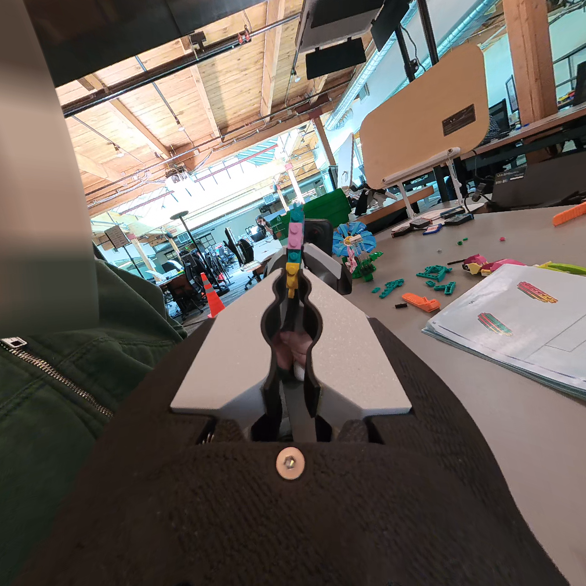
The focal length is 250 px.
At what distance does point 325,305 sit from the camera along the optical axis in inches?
4.01

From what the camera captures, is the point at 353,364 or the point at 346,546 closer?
the point at 346,546

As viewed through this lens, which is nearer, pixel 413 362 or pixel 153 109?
pixel 413 362

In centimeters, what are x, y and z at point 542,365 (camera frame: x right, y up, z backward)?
(18.8, -5.4, -18.5)

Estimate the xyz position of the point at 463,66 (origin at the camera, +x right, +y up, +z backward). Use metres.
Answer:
(0.405, 0.538, -0.582)

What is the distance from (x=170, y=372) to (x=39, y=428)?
0.525ft

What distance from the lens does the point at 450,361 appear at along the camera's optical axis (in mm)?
232

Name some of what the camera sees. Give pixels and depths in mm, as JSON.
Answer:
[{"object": "blue lego flower", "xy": [353, 244], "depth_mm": 481}, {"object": "open instruction booklet", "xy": [523, 320], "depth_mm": 228}, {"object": "bench", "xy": [525, 439], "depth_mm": 152}]

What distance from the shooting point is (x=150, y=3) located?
5.598 feet

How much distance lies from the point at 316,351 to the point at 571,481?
0.538 ft

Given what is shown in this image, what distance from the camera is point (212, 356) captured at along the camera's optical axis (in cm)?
7.9

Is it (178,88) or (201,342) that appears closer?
(201,342)

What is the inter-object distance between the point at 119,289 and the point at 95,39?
254.7 centimetres

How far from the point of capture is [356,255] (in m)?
0.48

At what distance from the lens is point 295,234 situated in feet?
0.51

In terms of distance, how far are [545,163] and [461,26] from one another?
5.51 metres

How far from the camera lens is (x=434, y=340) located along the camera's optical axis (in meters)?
0.27

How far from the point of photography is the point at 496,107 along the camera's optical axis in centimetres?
275.7
